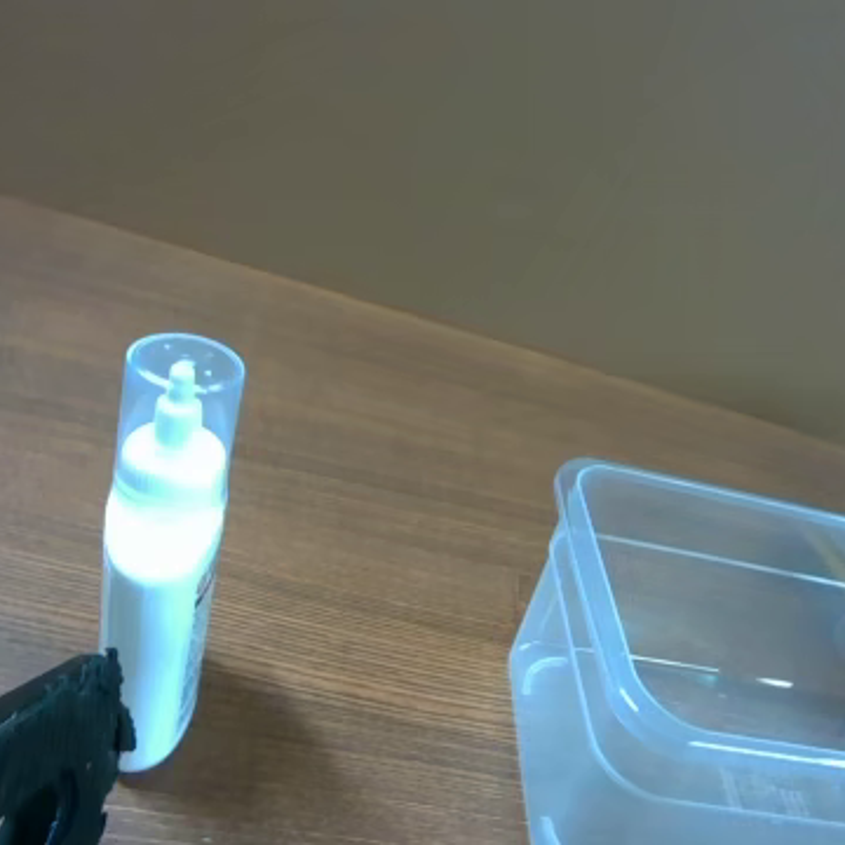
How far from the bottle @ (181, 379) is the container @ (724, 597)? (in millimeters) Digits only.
252

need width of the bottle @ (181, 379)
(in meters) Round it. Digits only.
0.03

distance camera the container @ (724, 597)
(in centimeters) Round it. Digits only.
34

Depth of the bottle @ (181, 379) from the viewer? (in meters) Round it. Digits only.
0.20

